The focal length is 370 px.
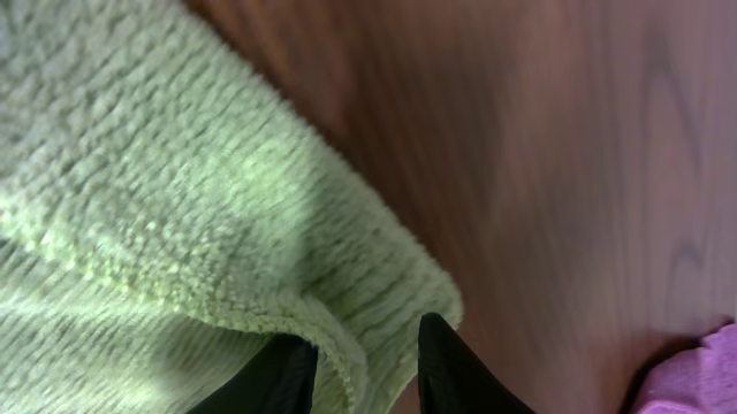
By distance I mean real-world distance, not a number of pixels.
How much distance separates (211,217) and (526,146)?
4.33 inches

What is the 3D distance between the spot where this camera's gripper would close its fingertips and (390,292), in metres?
0.02

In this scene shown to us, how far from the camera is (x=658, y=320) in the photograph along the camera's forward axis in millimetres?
238

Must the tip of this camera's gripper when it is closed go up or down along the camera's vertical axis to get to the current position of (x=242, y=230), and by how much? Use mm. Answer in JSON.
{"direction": "up", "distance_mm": 29}

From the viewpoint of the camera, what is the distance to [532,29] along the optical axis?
0.409 ft

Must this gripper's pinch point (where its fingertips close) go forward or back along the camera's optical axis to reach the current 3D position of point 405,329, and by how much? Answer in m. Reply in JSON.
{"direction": "forward", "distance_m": 0.022}

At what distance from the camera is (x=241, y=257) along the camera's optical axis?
91mm

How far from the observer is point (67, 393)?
0.260 ft

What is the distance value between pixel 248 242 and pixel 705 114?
25.3cm

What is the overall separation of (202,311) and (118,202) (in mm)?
31

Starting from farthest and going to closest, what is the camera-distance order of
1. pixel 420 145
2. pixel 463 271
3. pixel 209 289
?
pixel 463 271 → pixel 420 145 → pixel 209 289

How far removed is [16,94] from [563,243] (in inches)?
7.12

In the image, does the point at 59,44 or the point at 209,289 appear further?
the point at 209,289

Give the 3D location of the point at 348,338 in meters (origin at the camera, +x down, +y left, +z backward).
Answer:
(0.039, 0.005, -0.109)

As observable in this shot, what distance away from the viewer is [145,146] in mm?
76

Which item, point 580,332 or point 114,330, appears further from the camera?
point 580,332

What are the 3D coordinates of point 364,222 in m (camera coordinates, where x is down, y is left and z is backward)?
(0.005, 0.000, -0.105)

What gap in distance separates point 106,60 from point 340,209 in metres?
0.06

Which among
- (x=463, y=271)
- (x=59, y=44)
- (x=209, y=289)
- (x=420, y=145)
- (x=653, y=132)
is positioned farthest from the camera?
(x=653, y=132)

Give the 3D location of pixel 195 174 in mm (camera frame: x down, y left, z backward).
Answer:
(-7, 37, -82)

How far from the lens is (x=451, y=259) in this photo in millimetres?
129

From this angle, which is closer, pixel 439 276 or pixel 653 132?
pixel 439 276

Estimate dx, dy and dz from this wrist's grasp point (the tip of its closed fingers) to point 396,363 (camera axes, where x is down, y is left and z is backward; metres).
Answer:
(0.015, -0.010, -0.022)

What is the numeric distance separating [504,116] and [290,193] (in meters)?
0.08

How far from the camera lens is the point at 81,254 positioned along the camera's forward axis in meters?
0.07

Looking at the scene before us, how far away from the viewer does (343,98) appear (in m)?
0.10

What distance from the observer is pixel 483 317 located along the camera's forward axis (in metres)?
0.15
